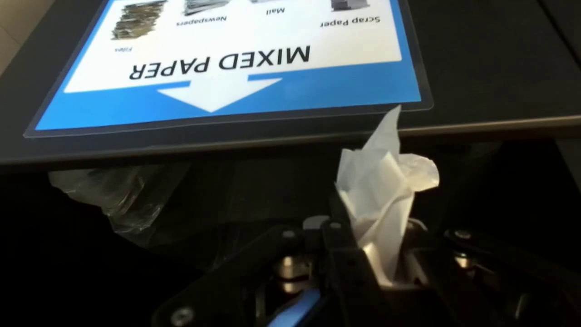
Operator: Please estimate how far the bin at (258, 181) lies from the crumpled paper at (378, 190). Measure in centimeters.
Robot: approx. 49.7 cm
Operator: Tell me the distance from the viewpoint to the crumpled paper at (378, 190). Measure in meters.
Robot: approx. 0.136 m
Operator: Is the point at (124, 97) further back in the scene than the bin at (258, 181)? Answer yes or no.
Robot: no
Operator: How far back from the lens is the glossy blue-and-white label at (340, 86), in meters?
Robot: approx. 0.223 m
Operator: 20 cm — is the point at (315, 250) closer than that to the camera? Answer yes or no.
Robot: yes
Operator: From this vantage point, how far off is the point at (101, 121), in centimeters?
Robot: approx. 24.0 cm
